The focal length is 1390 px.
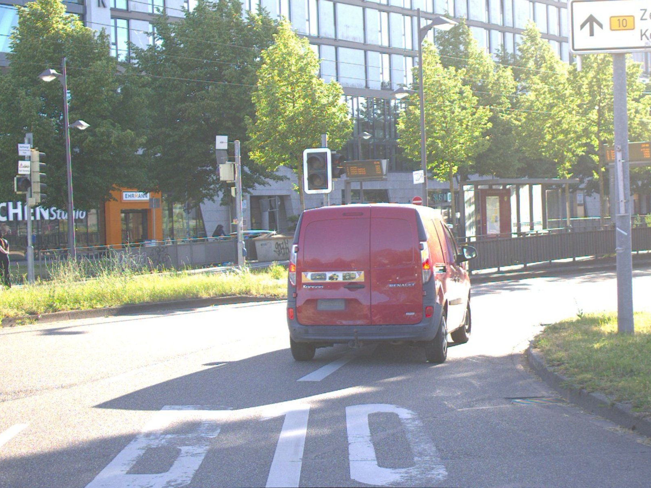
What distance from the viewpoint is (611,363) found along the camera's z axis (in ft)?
42.7

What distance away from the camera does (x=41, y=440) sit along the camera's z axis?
10.4m

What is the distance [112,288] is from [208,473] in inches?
628

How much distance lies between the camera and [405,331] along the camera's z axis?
1460 cm

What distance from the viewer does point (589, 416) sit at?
443 inches

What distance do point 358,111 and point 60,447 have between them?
1545 inches

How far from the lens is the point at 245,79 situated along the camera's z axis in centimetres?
6116

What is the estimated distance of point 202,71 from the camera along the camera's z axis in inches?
2398

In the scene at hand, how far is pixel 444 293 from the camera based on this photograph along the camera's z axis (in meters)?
14.8

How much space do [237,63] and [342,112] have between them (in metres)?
13.8

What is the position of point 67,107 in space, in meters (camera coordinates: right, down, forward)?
(-10.13, -5.33, 54.87)

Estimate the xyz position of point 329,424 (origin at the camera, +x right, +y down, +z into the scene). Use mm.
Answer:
(30, 1411, 10958)

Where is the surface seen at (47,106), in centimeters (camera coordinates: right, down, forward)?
(-1038, -509, 5215)

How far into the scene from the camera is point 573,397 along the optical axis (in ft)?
40.7

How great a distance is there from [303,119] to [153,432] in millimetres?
37001

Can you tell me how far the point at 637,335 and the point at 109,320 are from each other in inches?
348

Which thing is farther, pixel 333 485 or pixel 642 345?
pixel 642 345

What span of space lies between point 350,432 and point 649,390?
100 inches

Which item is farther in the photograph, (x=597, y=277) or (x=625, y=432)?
(x=597, y=277)

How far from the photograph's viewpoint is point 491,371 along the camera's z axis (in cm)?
1482

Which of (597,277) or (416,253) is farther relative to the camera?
(597,277)

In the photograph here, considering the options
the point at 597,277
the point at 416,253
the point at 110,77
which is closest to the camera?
the point at 416,253

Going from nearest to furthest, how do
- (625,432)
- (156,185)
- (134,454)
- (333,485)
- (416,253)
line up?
(333,485) < (134,454) < (625,432) < (416,253) < (156,185)
